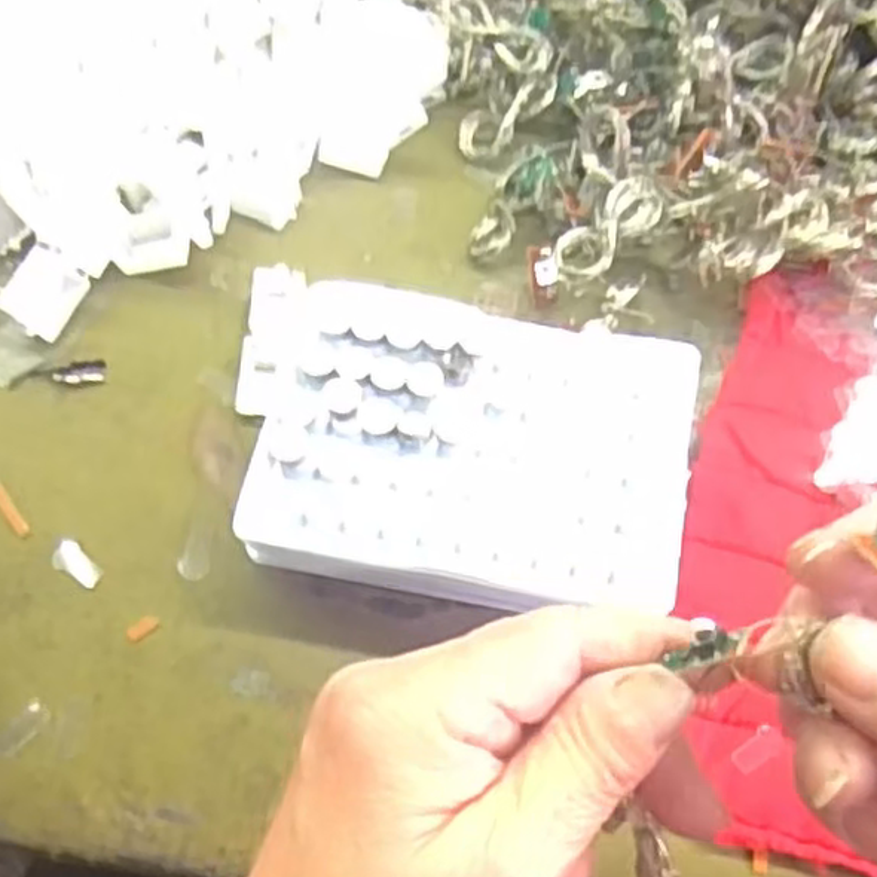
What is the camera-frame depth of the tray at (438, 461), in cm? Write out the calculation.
Opposite edges: (234, 408), (688, 488)
Physical size across the view ≈ 15.0 cm
Apparent size = √((688 − 234)² + (488 − 408)²) = 461 px
Focal length ≈ 980 px
Distance = focal length × physical size / apparent size = 980 × 15.0 / 461 = 31.9 cm
